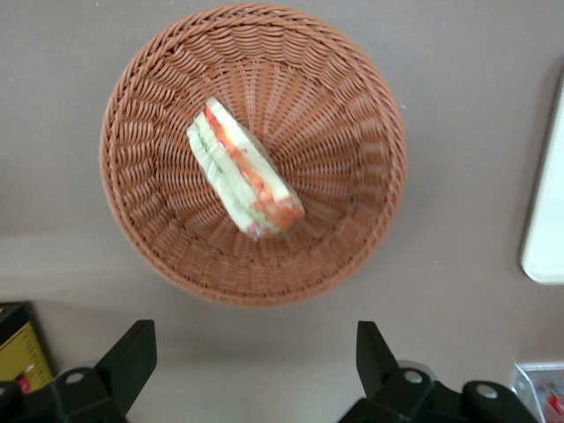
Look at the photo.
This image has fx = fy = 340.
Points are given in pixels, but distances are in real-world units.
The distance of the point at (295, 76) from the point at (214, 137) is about four inches.
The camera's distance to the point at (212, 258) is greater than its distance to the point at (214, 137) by three inches.
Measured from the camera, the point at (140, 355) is five inches away.
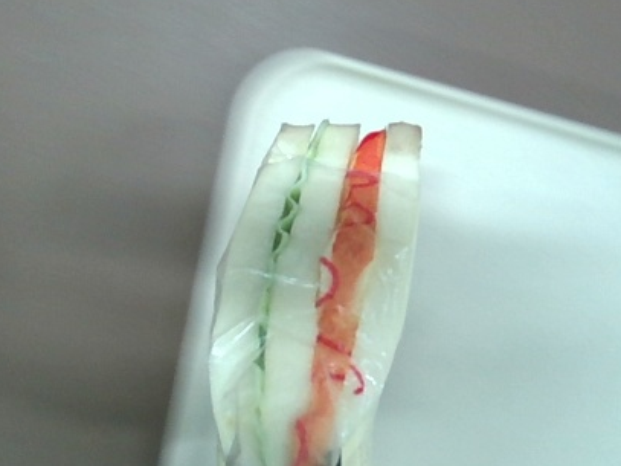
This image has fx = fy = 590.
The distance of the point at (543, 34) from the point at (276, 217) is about seven inches.
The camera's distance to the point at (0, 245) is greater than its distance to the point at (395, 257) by six inches.
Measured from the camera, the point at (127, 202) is eleven inches away.
